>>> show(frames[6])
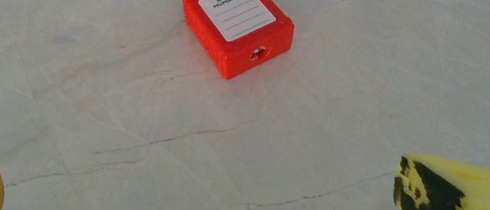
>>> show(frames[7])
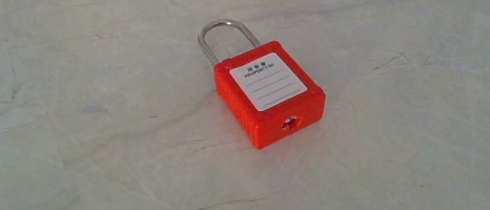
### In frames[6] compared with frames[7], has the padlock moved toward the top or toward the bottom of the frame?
toward the top

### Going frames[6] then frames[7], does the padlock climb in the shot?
no

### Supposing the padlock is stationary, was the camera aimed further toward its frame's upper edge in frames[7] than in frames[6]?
yes

